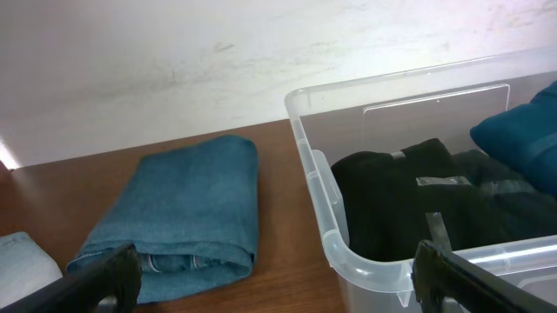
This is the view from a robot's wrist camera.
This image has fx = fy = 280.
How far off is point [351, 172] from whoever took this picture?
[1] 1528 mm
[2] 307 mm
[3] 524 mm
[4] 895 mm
[2]
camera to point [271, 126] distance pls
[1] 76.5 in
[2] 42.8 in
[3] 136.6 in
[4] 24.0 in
[4]
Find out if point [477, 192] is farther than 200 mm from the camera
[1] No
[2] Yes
[2]
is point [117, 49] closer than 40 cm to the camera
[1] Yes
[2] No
[2]
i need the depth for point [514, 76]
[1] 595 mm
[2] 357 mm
[2]
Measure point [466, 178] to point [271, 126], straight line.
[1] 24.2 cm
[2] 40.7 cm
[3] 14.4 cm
[2]
